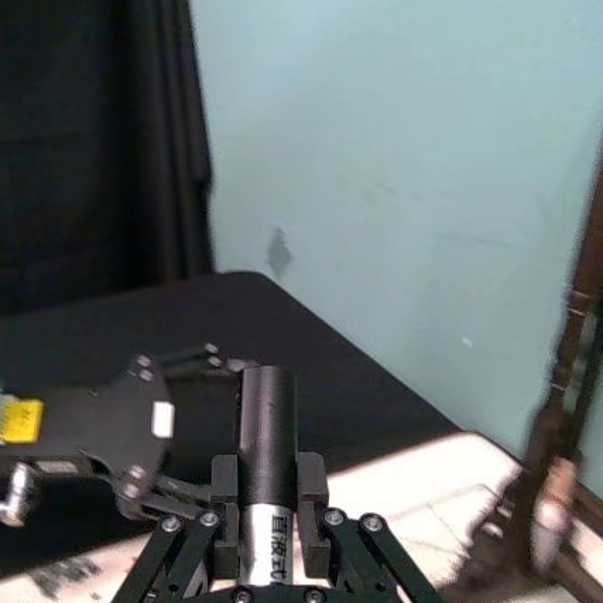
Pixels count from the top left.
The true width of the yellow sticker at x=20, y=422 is 0.021 m.
